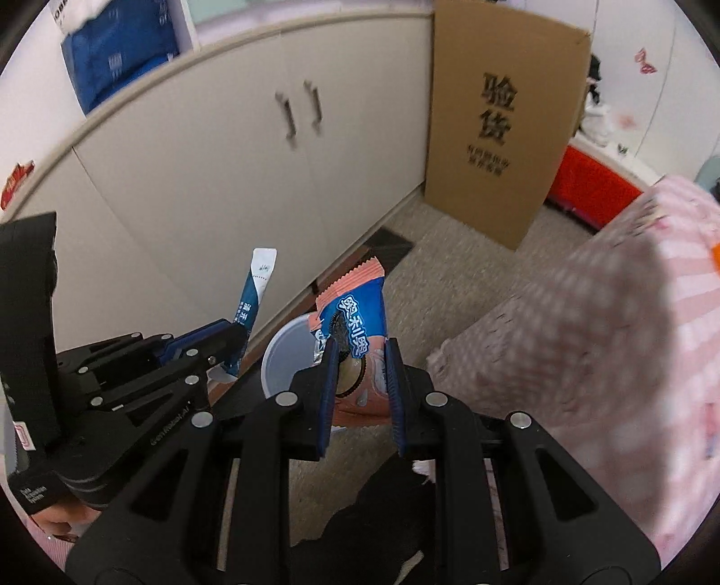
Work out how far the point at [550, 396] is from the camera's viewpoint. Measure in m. 0.188
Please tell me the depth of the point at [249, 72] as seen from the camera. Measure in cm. 33.7
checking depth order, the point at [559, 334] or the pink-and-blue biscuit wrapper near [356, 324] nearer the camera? pink-and-blue biscuit wrapper near [356, 324]
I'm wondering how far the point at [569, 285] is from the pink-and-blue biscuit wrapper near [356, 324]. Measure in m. 0.175
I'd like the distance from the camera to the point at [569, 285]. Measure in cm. 17.6
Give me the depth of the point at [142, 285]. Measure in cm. 38.5
